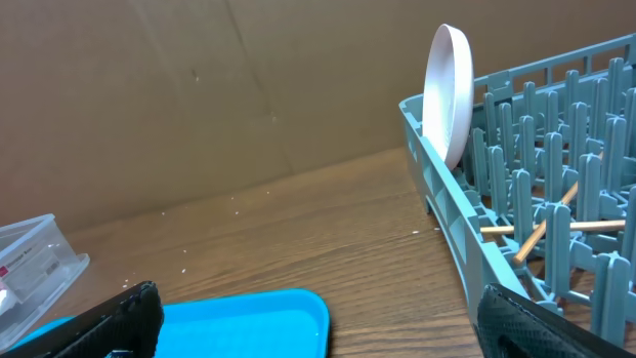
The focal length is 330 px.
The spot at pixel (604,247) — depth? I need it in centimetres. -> Approximately 27.4 cm.
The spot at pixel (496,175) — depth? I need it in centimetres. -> Approximately 32.7 cm.
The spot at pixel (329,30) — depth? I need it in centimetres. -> Approximately 52.8 cm.
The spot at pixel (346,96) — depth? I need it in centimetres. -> Approximately 57.7 cm.
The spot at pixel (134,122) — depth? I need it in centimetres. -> Approximately 61.8 cm.
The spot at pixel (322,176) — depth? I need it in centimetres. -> Approximately 60.3 cm.
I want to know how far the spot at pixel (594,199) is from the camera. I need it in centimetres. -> Approximately 28.5 cm.
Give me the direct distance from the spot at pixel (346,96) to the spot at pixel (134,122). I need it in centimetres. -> Approximately 39.6 cm.
